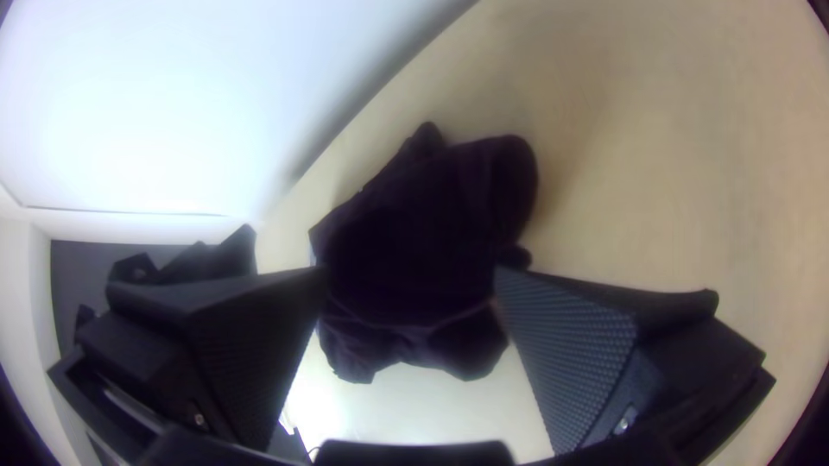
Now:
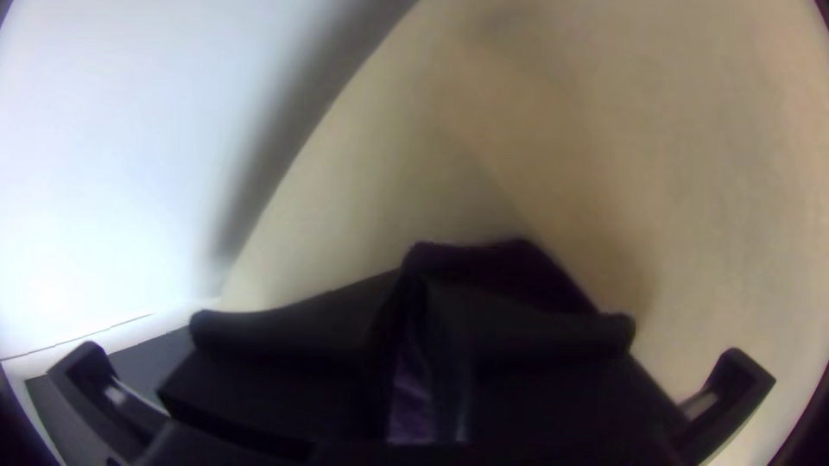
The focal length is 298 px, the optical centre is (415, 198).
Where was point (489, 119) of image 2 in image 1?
[490, 54]
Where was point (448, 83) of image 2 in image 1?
[477, 39]
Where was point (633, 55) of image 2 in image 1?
[557, 27]
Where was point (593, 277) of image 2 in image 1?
[526, 127]
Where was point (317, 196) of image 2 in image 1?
[404, 91]
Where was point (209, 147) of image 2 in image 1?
[328, 76]
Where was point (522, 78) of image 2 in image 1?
[507, 37]
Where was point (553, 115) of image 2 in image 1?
[516, 52]
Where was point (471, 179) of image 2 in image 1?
[478, 79]
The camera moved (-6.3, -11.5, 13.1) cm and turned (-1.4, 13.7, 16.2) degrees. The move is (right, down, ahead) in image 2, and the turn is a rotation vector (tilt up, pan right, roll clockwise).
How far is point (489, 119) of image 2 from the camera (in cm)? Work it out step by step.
Same point in image 1: (490, 54)
Lens distortion: too large to triangulate
Depth by eye ≈ 12.3 cm
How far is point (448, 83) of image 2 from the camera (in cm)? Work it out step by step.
Same point in image 1: (477, 39)
Lens distortion: too large to triangulate
Depth by eye ≈ 13.0 cm
